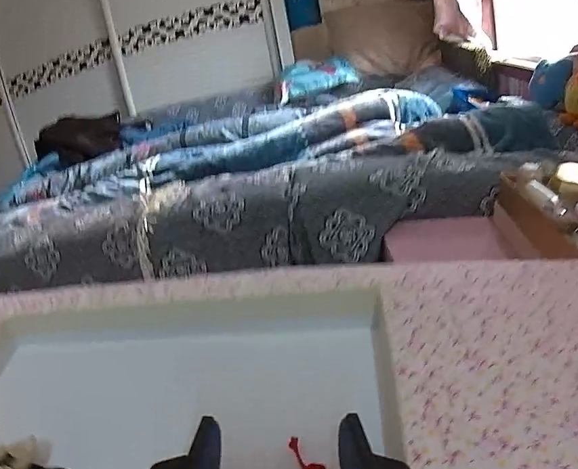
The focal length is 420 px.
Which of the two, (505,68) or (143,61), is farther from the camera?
(143,61)

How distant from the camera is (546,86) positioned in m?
1.08

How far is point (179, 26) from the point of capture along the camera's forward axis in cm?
229.1

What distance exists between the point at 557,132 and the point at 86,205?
1415mm

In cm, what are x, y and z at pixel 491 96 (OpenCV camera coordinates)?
(86.5, -63.7, 160.0)

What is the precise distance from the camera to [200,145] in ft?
4.66

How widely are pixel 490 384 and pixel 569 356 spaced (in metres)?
0.07

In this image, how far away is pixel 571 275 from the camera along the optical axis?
30.8 centimetres

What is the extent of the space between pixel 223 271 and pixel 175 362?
389 mm

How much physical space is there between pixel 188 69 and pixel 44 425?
251.2 cm

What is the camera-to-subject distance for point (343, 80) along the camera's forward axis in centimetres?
204.5

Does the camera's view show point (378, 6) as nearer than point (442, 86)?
No

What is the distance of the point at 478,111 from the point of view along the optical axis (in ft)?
2.71

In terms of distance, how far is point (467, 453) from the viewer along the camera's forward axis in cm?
18.7

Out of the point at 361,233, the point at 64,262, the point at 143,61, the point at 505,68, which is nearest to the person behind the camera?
the point at 361,233

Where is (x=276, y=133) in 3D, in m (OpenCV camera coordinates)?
(-0.037, -0.308, 1.242)

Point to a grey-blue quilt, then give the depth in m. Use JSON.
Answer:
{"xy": [276, 210], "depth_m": 0.640}

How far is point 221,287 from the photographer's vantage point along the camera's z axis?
0.36m
